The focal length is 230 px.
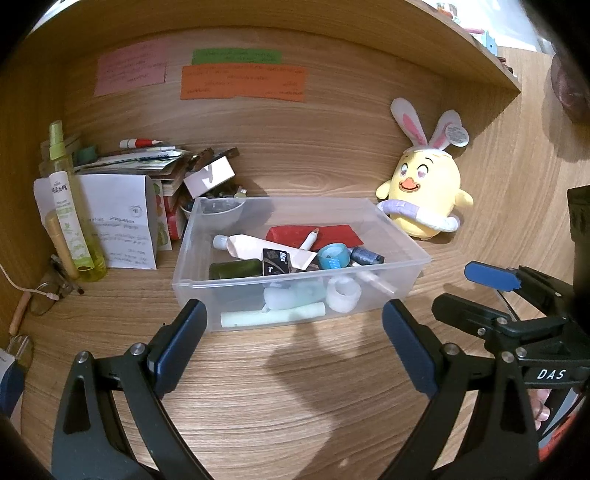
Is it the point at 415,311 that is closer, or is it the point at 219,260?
the point at 415,311

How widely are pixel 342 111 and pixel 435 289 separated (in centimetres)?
34.3

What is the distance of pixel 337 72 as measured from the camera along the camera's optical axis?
0.320m

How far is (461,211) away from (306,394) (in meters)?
0.442

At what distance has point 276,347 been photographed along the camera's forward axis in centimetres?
20.3

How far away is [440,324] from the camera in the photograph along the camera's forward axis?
23.2 cm

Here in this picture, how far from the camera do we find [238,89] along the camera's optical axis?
30.4cm

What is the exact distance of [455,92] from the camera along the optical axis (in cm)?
31.8

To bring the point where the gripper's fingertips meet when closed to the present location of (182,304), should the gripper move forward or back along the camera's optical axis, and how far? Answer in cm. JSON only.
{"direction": "forward", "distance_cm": 3.5}

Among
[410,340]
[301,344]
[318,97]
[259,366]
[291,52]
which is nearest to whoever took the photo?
[410,340]

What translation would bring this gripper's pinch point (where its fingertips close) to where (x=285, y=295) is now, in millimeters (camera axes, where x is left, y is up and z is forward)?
(8, -14, 63)

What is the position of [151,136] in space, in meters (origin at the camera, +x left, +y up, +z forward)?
(0.245, 0.176, 0.302)

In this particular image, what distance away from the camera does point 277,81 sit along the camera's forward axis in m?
0.313

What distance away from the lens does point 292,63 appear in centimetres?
29.8

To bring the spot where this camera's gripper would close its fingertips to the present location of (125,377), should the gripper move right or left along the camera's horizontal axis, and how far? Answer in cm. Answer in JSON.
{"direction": "left", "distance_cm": 5.5}

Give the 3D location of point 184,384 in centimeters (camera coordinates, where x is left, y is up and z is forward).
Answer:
(9.7, -12.7, 15.2)

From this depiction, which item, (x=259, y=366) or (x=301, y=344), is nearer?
(x=259, y=366)

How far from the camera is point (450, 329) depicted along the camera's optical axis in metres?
0.224

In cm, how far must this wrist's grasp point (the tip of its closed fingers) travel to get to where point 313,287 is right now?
6.8

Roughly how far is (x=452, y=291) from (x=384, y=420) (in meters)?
0.235

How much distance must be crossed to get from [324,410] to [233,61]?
466 millimetres

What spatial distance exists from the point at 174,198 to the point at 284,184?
0.204m

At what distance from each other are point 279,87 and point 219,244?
10.80 inches

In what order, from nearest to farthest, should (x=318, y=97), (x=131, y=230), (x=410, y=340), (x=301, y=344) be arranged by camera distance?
(x=410, y=340)
(x=301, y=344)
(x=131, y=230)
(x=318, y=97)

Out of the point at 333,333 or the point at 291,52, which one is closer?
the point at 333,333

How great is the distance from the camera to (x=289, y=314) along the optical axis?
0.215 m

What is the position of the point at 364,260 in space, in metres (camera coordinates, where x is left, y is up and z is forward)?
(-0.094, -0.028, 0.296)
